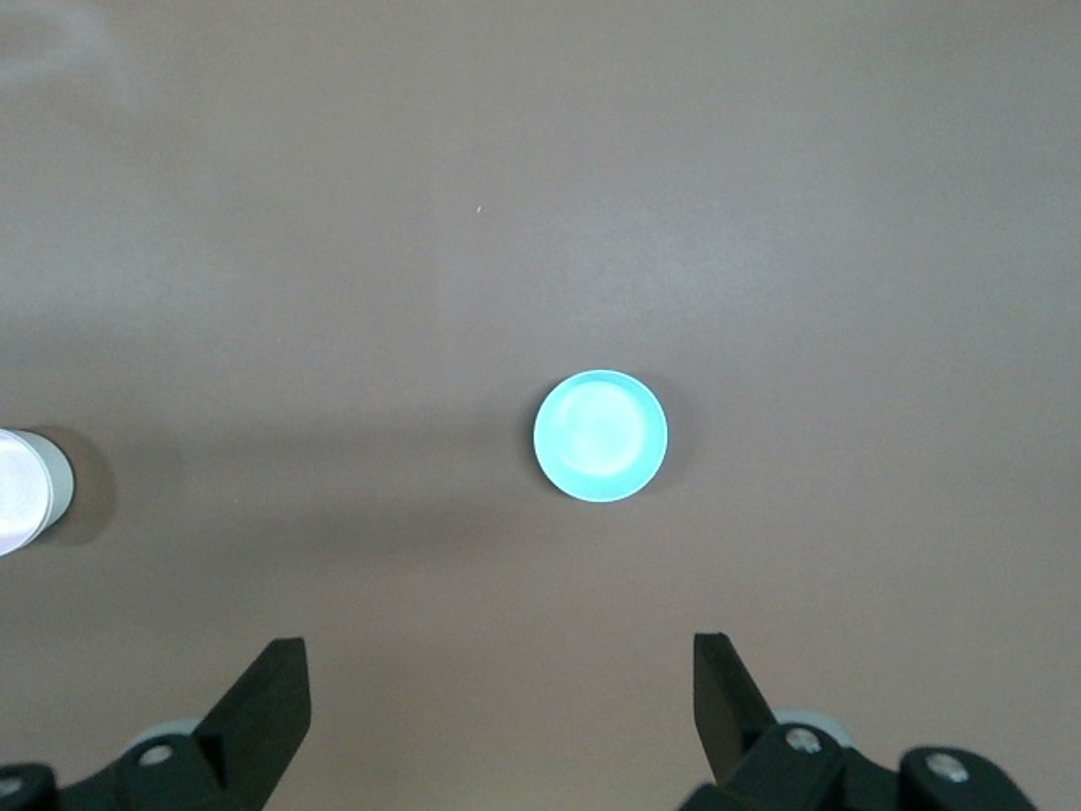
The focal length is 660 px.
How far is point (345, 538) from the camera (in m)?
0.650
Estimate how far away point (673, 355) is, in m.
0.623
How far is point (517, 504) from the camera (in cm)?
64.3
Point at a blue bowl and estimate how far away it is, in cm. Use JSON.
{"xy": [602, 426], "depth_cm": 62.3}
